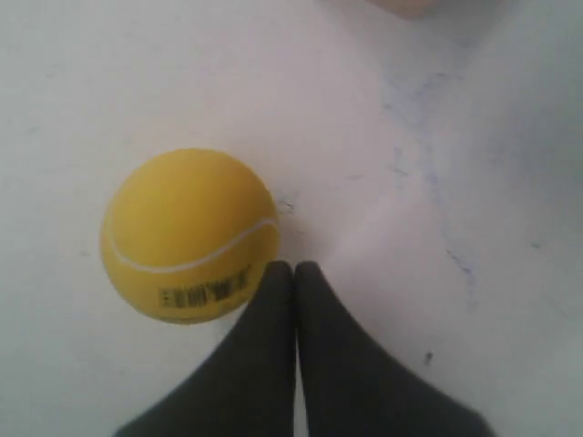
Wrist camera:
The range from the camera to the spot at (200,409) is 0.064 meters.
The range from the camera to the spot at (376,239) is 0.192 meters.
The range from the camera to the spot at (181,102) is 0.183 meters.
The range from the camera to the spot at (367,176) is 0.189 meters.
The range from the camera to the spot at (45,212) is 0.184 meters.
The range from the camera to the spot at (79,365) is 0.190 meters.
